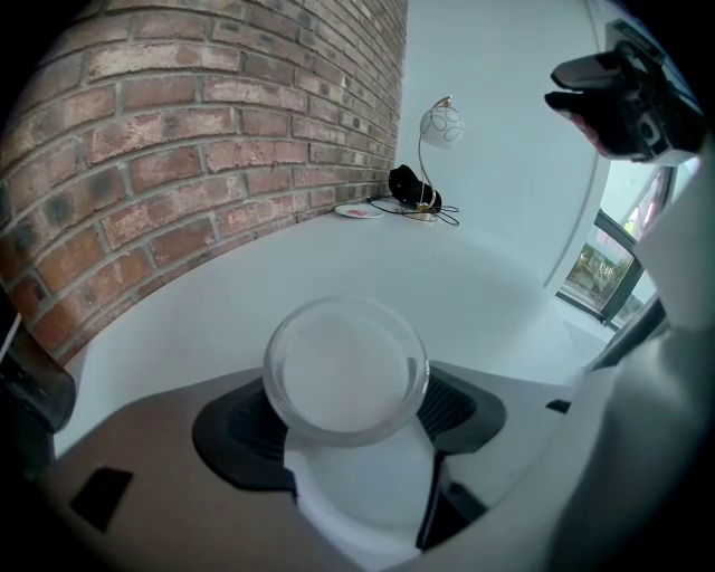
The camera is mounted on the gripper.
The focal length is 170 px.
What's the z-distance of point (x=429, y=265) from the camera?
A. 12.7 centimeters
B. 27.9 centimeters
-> B
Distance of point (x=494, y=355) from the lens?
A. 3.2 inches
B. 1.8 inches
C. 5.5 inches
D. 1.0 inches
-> C
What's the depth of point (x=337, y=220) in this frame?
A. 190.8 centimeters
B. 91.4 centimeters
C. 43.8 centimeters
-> C
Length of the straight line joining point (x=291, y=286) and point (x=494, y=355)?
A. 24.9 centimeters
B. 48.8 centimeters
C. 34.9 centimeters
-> A
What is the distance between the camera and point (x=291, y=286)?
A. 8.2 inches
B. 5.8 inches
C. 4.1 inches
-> A
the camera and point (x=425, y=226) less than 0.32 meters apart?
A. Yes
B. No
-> B
